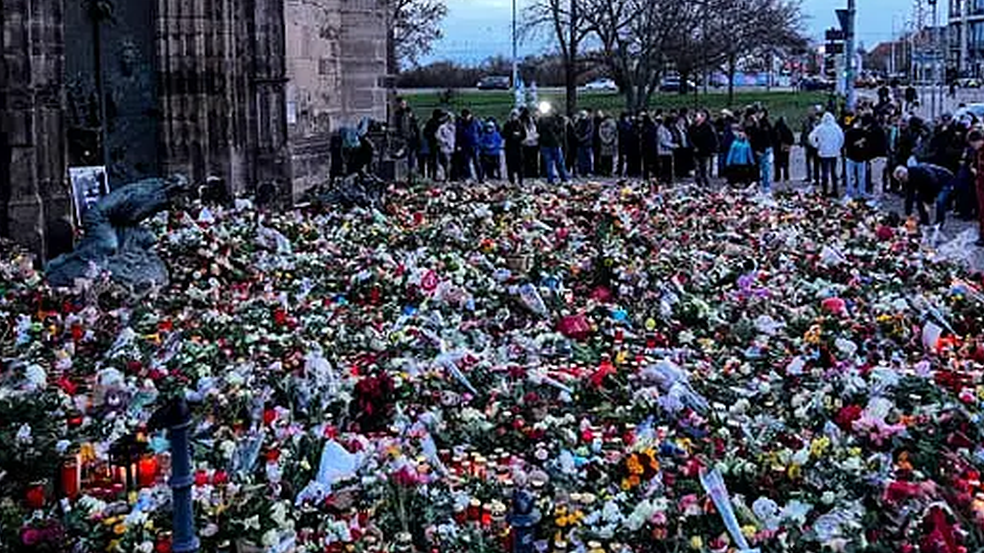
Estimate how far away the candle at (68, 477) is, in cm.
457.4
